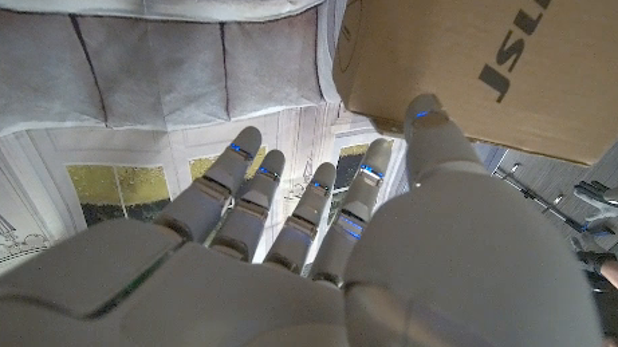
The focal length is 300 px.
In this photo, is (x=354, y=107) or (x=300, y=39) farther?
(x=300, y=39)

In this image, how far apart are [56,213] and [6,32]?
27.5 cm

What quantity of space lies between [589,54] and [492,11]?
2.04 inches

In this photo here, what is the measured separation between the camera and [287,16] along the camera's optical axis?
19.14 inches

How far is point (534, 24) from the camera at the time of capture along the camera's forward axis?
13.1cm

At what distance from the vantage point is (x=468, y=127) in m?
0.158

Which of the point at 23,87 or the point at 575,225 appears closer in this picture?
the point at 23,87

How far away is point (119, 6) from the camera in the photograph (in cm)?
41.6

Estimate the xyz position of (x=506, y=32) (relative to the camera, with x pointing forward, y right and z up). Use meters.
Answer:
(0.133, 0.087, 0.057)

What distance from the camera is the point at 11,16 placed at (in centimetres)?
38.8

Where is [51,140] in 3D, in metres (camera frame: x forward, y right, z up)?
(0.476, -0.397, 0.046)

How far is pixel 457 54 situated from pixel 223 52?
40.3 cm

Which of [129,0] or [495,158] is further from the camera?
[495,158]

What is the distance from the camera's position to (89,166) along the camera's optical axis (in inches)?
19.97

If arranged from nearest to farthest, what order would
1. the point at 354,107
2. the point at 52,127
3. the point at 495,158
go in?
the point at 354,107
the point at 52,127
the point at 495,158

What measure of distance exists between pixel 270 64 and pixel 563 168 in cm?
191.1

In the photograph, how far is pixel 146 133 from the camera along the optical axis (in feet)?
1.615

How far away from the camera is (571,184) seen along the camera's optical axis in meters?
1.633

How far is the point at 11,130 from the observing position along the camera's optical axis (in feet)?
1.451

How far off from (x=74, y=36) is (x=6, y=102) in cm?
12.6

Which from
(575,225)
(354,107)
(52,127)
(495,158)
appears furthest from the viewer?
(575,225)

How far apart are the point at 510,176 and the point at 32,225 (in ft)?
7.469

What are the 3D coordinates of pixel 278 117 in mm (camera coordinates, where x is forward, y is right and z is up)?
(585, -58, 99)
